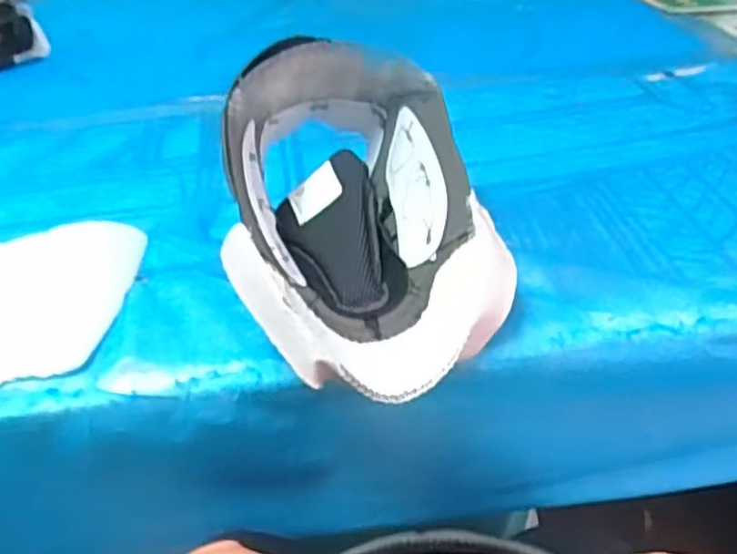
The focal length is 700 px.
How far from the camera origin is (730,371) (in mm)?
505

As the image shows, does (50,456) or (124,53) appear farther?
(124,53)

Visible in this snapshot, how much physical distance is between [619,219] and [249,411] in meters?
0.339

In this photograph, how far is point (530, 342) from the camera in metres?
0.463

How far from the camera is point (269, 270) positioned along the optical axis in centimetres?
41.4

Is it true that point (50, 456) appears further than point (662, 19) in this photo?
No

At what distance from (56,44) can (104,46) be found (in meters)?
0.078

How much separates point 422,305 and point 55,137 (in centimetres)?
56.8

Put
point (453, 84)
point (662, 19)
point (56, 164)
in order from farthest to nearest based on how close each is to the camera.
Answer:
point (662, 19) > point (453, 84) > point (56, 164)

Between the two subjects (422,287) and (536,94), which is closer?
(422,287)

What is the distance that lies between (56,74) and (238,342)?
737mm

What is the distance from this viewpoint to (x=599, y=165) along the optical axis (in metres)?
0.664

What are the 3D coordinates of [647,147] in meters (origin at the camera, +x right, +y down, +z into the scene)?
(0.275, -0.128, 0.691)

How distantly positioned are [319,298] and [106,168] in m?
0.389

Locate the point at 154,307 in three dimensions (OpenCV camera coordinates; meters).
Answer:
(-0.160, 0.023, 0.523)

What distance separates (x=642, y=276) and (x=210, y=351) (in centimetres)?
31.3

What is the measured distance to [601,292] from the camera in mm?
495

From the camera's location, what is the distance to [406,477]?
54.6 centimetres

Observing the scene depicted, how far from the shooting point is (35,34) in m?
1.127

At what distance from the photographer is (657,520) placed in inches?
49.05

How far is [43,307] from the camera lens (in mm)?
542

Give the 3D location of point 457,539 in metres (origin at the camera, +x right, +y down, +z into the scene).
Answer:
(0.040, 0.118, 0.315)

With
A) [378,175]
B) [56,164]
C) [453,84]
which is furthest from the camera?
[453,84]
